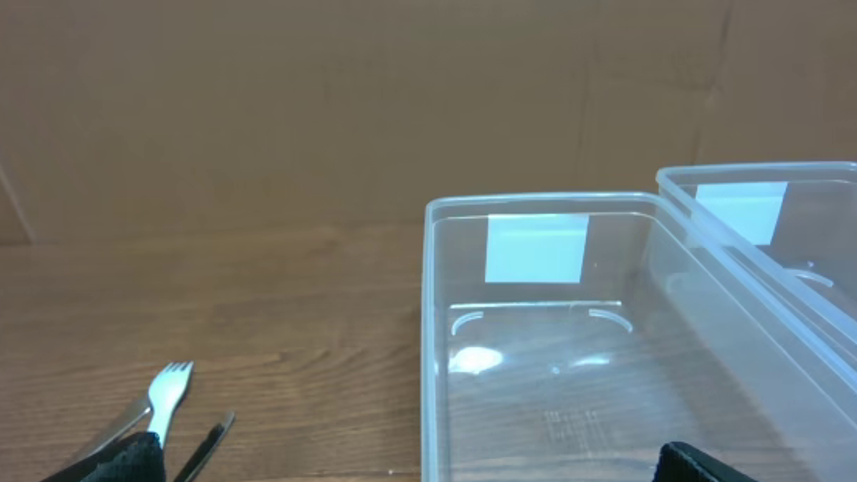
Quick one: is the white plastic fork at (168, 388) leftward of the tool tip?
yes
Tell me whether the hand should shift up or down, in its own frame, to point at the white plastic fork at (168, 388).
down
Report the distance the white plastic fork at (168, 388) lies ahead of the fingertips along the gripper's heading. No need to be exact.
0.22 meters
